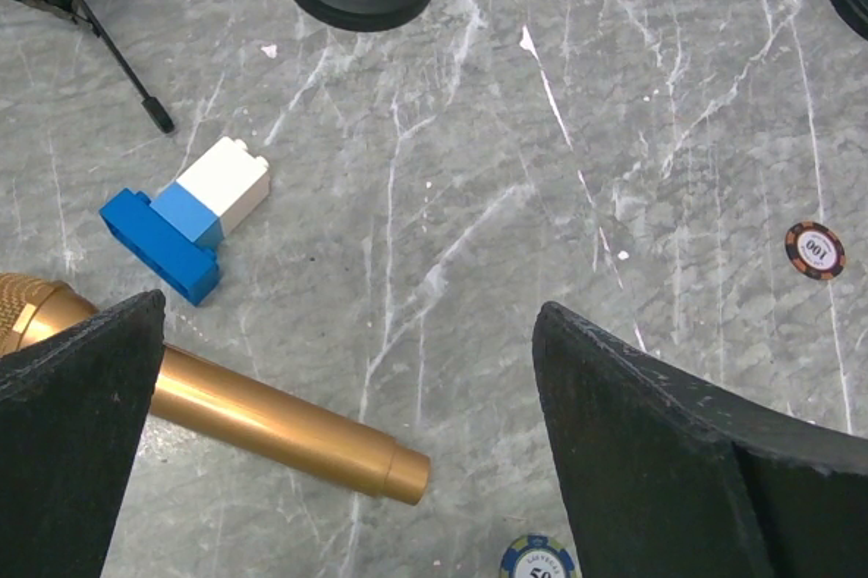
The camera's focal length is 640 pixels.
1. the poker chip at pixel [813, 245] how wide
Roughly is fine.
approx. 4cm
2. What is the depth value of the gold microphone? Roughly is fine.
approx. 29cm
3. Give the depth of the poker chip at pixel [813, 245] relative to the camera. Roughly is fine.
approx. 41cm
